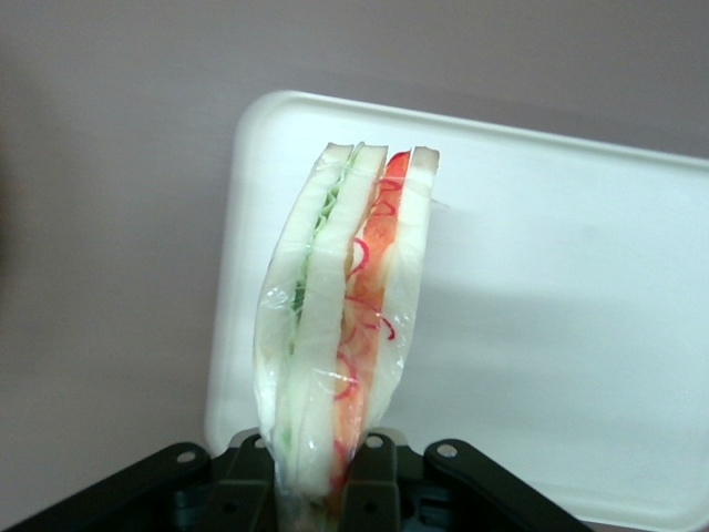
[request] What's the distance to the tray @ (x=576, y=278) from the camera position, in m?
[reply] 0.300m
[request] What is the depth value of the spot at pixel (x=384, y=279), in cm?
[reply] 12.5cm
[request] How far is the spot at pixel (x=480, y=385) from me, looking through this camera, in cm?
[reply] 31.2cm
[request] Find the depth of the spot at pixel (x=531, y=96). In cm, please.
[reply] 28.4cm
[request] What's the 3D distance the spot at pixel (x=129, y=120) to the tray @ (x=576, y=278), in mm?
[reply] 327mm
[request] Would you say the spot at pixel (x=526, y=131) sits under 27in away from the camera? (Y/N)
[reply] Y
